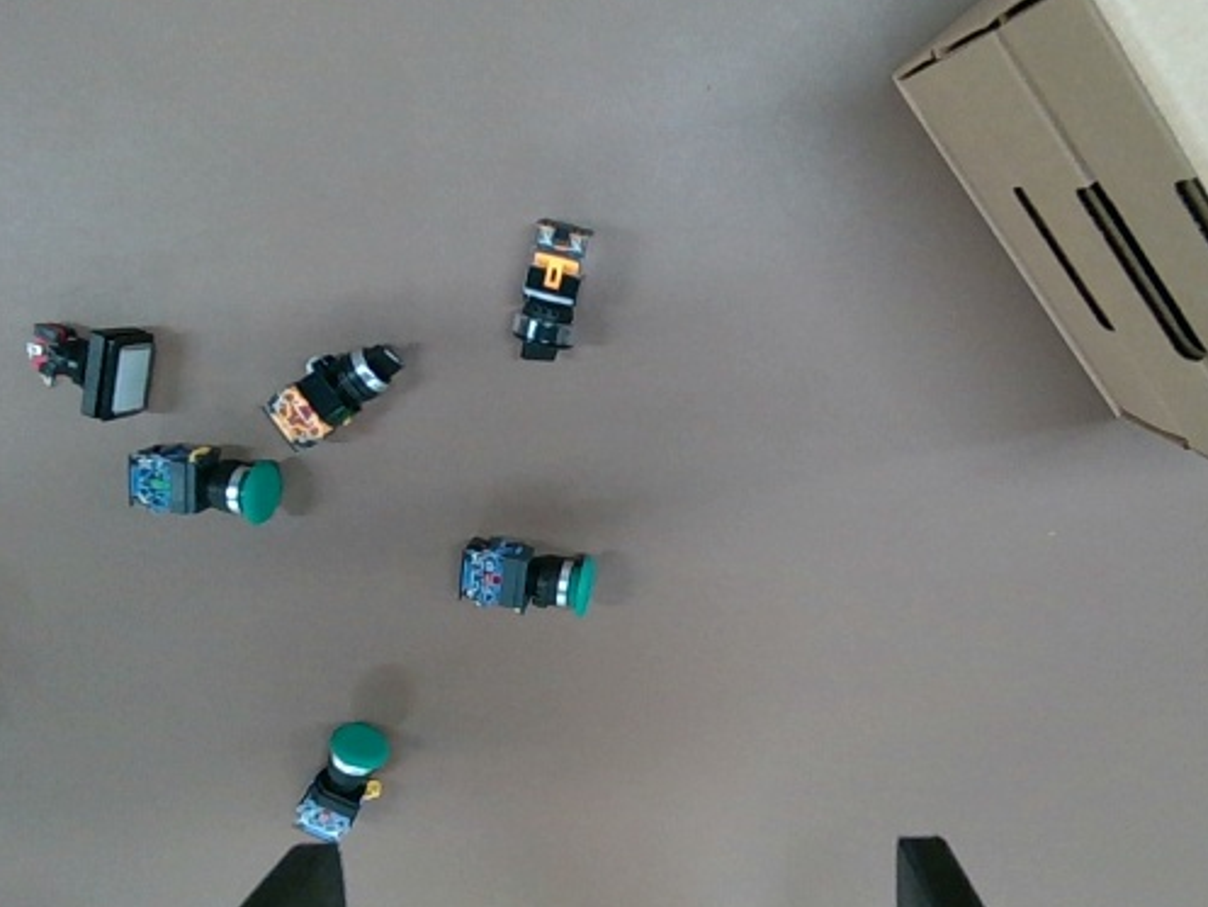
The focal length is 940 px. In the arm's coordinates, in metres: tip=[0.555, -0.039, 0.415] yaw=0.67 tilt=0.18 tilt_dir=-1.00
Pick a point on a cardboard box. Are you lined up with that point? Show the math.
Cardboard box: pixel (1194, 120)
Going straight down, the gripper lands at: (669, 404)
Offset right in the image ≈ 0.167 m
Offset up in the image ≈ 0.134 m
Image right, in the arm's axes = (cos(yaw), sin(yaw)) = (cos(0.67), sin(0.67)) = (0.784, 0.621)
Image up, in the arm's axes = (-sin(yaw), cos(yaw)) = (-0.621, 0.784)
Move = offset right × image right + offset up × image up = 0.167 × (0.784, 0.621) + 0.134 × (-0.621, 0.784) = (0.048, 0.209) m
Goal = tip + move = (0.555, -0.039) + (0.048, 0.209) = (0.603, 0.170) m
Length of the move = √(0.048² + 0.209²) = 0.214 m
Lined up (within 0.02 m)? 0.214 ≥ 0.02, so no
